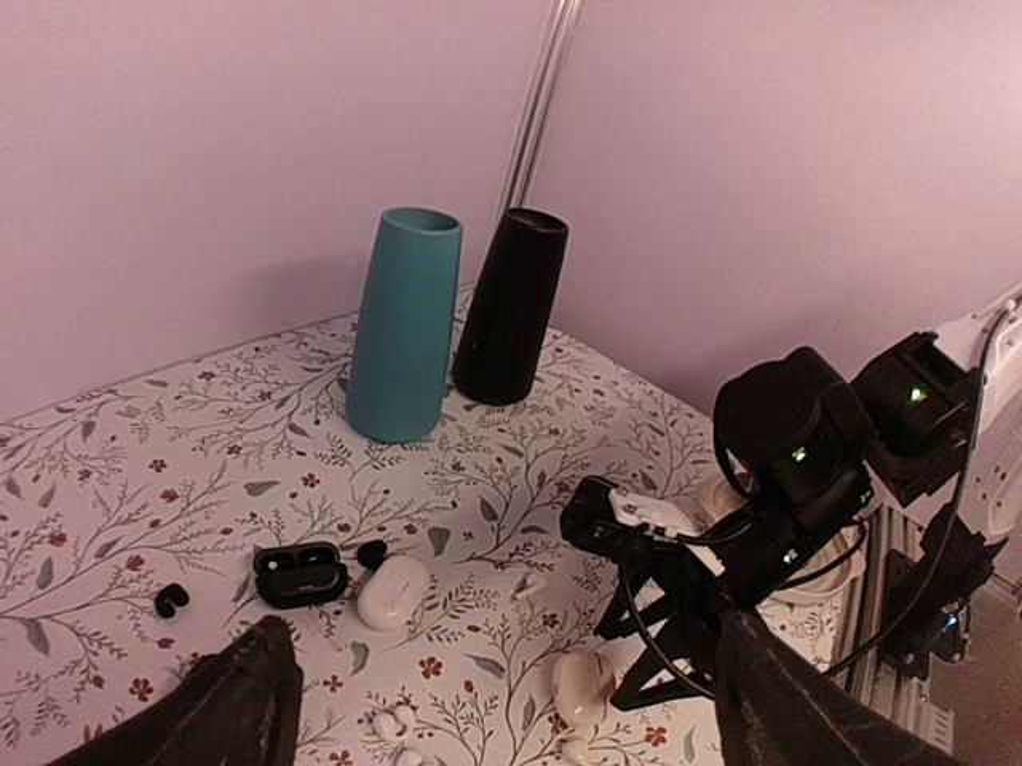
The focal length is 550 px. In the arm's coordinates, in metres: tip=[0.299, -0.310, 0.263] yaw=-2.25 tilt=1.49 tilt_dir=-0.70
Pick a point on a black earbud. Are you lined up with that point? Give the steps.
Black earbud: pixel (171, 597)
Where the gripper would land if lowered vertically: below the image
Error right in the image ≈ -0.176 m
Error up in the image ≈ 0.133 m
Image right, in the arm's axes = (cos(yaw), sin(yaw)) = (cos(-2.25), sin(-2.25)) = (-0.628, -0.778)
Image up, in the arm's axes = (-sin(yaw), cos(yaw)) = (0.778, -0.628)
Move = error right * image right + error up * image up = -0.176 * (-0.628, -0.778) + 0.133 * (0.778, -0.628) = (0.214, 0.053) m
Goal = tip + move = (0.299, -0.310) + (0.214, 0.053) = (0.513, -0.257) m
Distance to move = sqrt(0.214^2 + 0.053^2) = 0.220 m
Lined up (within 0.02 m)? 0.220 >= 0.02, so no
